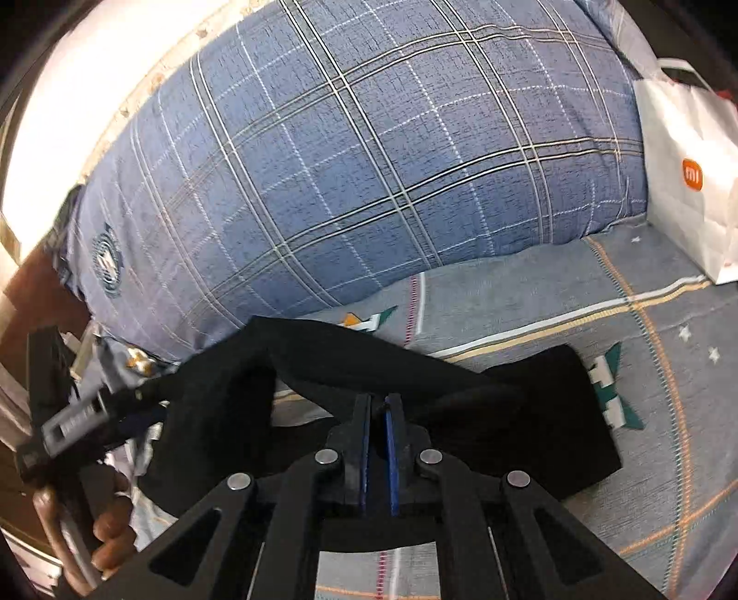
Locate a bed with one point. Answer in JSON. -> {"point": [600, 333]}
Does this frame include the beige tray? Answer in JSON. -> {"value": false}
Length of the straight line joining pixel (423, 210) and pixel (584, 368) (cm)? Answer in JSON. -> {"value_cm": 22.7}
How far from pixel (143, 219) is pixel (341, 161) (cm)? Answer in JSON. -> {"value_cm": 34.7}
